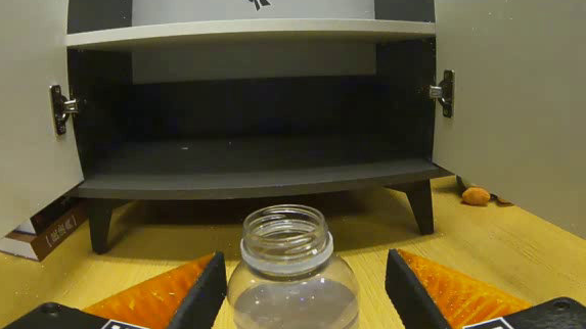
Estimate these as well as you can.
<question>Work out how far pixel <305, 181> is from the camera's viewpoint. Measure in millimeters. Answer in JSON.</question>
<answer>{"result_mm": 370}</answer>
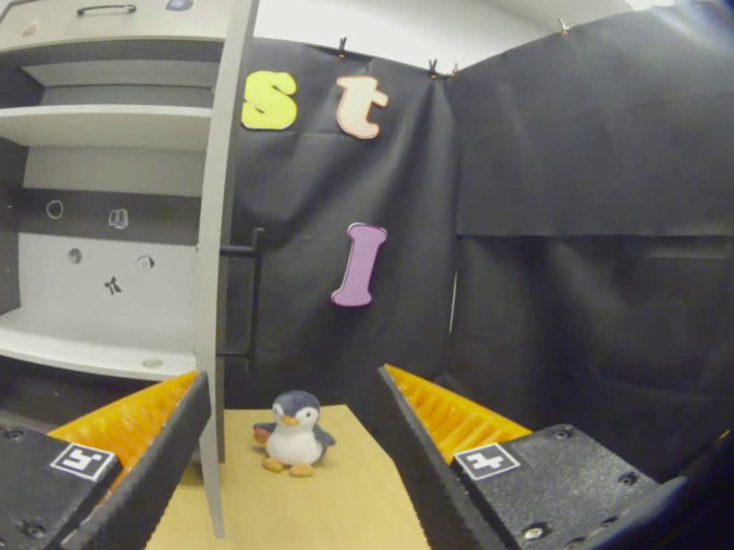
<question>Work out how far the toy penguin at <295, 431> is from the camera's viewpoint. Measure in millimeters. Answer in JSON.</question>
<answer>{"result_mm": 673}</answer>
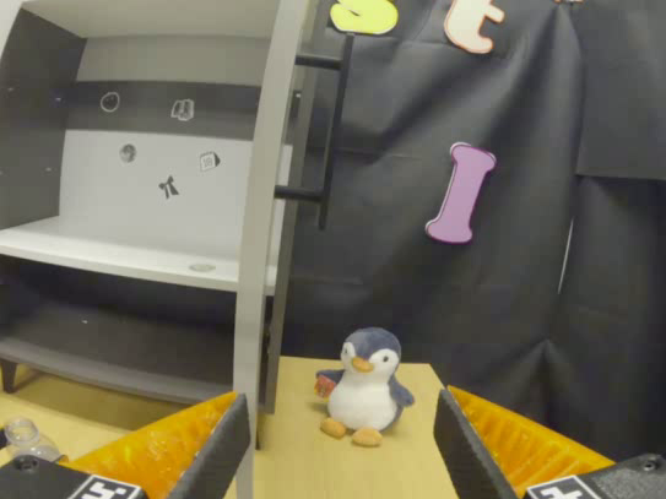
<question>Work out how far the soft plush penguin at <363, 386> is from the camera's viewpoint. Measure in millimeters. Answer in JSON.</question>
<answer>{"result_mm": 656}</answer>
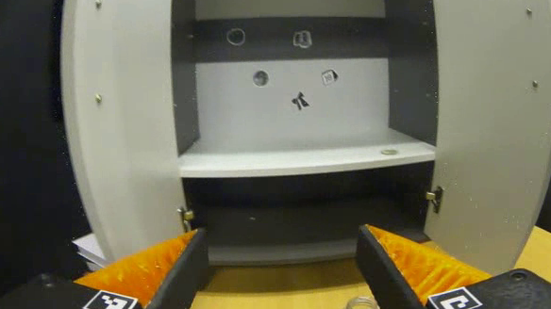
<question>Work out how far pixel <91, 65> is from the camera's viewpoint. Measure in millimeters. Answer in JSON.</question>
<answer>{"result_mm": 210}</answer>
